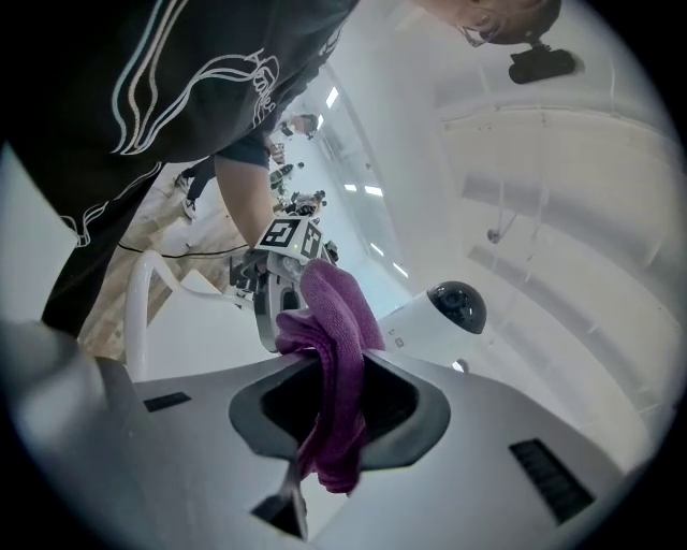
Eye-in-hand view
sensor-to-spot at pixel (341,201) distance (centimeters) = 675
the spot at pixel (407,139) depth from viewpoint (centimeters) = 191
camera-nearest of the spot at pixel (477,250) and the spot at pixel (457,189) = spot at pixel (457,189)
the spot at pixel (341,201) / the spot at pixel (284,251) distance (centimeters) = 718
